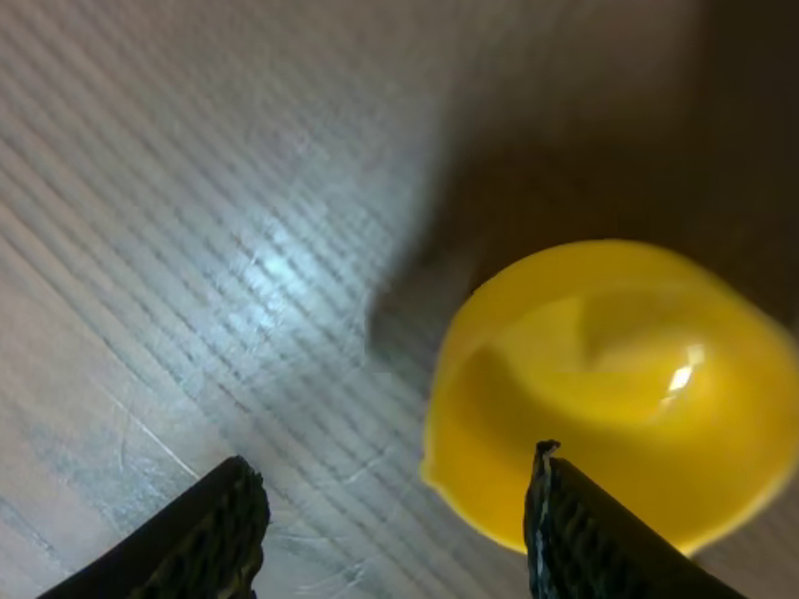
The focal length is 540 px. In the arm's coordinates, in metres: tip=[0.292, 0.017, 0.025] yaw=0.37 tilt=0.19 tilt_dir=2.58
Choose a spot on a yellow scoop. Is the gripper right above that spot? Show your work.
Yellow scoop: pixel (611, 356)
Going straight down, the gripper lands at: (409, 393)
Error right in the image ≈ 0.044 m
Error up in the image ≈ 0.015 m
Image right, in the arm's axes = (cos(yaw), sin(yaw)) = (cos(0.37), sin(0.37)) = (0.932, 0.362)
Image up, in the arm's axes = (-sin(yaw), cos(yaw)) = (-0.362, 0.932)
Move = error right × image right + error up × image up = 0.044 × (0.932, 0.362) + 0.015 × (-0.362, 0.932) = (0.036, 0.030) m
New position = tip + move = (0.292, 0.017) + (0.036, 0.030) = (0.328, 0.047) m
Length of the move = √(0.036² + 0.030²) = 0.047 m
Lined up (within 0.02 m)? 0.047 ≥ 0.02, so no
